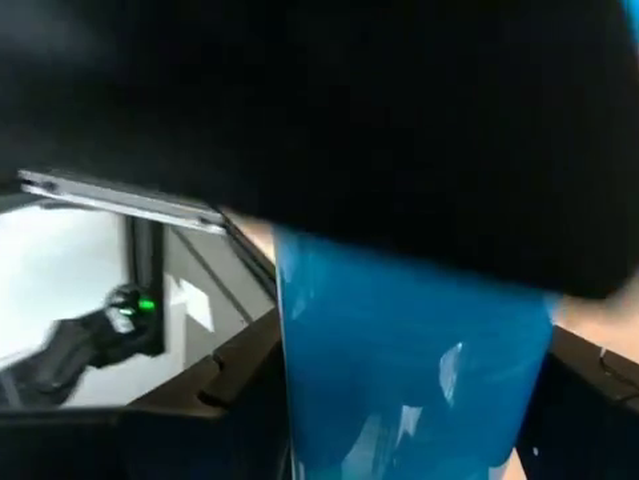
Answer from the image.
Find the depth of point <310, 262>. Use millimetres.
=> about 62 millimetres
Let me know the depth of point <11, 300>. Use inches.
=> about 91.2 inches
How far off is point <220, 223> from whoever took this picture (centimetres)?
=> about 35.9 centimetres
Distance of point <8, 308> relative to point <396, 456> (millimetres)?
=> about 2777 millimetres
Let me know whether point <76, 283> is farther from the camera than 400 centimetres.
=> no
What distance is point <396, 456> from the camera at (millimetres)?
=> about 70 millimetres
